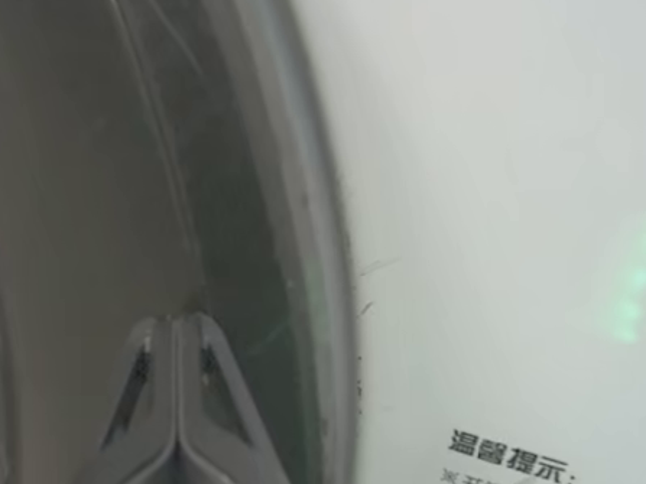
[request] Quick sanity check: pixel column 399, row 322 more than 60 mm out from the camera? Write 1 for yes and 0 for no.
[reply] 1
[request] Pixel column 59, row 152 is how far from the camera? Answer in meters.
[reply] It's about 0.107 m away.
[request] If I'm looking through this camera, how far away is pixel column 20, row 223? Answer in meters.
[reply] It's roughly 0.114 m from the lens.
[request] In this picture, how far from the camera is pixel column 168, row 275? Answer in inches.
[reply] The depth is 4.2 in.
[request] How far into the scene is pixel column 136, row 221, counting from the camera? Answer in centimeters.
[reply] Close to 10.6 cm.
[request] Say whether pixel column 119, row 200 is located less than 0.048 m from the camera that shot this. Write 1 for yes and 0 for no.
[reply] 0
